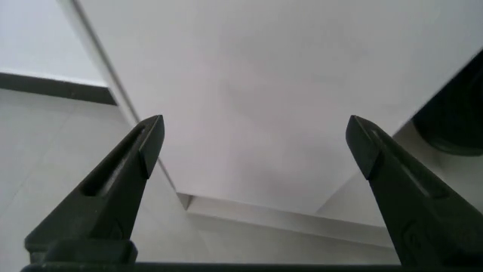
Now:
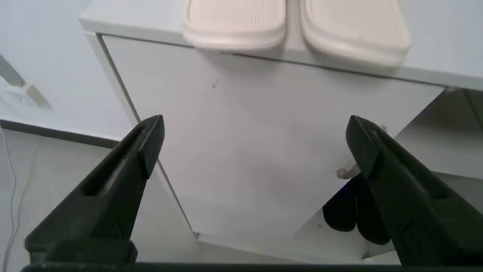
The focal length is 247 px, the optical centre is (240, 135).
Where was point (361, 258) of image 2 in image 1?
hidden
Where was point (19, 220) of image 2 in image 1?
out of view
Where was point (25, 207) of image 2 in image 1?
out of view
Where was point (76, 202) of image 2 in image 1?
on the gripper
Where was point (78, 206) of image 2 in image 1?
on the gripper
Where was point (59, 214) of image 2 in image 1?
on the gripper
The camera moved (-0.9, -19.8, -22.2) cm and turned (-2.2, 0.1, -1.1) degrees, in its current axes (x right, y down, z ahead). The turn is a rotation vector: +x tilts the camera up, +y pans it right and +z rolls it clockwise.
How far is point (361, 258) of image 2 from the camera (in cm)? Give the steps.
Same point in image 1: hidden, so can't triangulate
Depth ≈ 67.4 cm
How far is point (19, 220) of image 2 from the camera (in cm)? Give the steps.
Same point in image 1: out of view, so can't triangulate
Depth ≈ 88.7 cm
